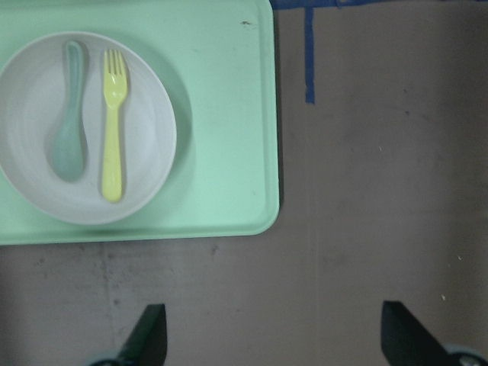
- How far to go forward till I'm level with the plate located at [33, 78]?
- 231 millimetres
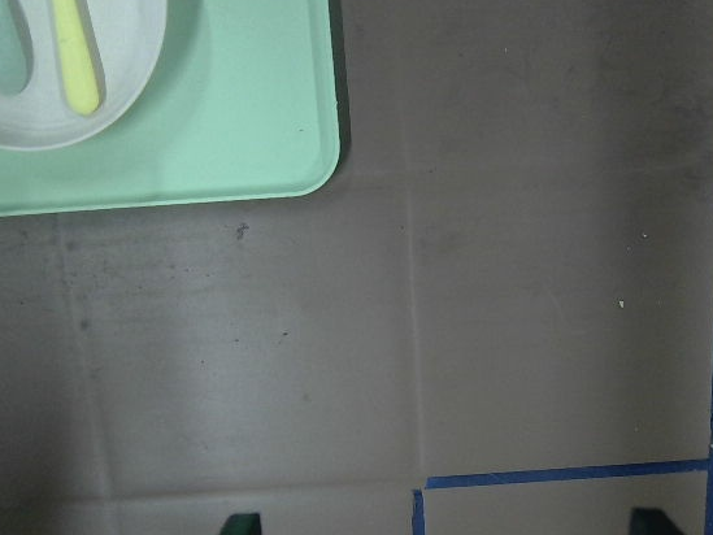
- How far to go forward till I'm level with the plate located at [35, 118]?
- 269 millimetres
